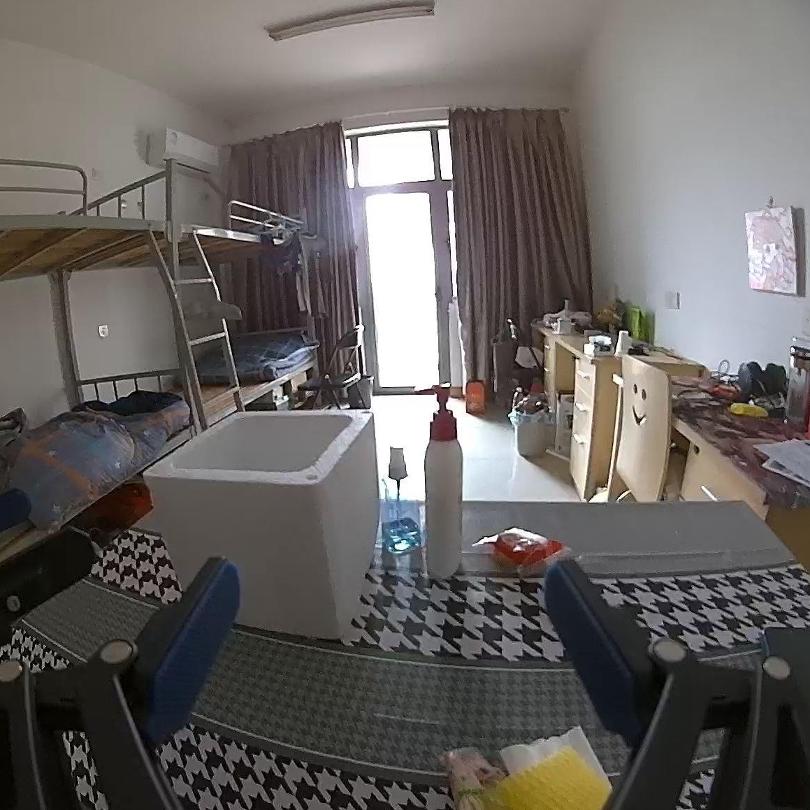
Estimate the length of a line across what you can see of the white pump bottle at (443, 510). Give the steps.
True size: about 19.4 cm
Edges: (443, 388), (443, 579)
Size in the image = 579 - 388 = 191 px
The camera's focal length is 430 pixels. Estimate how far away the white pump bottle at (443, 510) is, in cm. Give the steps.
Depth = focal length * true size / size in the image = 430 * 19.4 / 191 = 43.7 cm
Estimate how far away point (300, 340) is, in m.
3.701
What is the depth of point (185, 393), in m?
1.985
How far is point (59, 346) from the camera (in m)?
2.004
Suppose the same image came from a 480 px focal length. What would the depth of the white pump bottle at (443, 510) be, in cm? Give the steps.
Depth = focal length * true size / size in the image = 480 * 19.4 / 191 = 48.8 cm
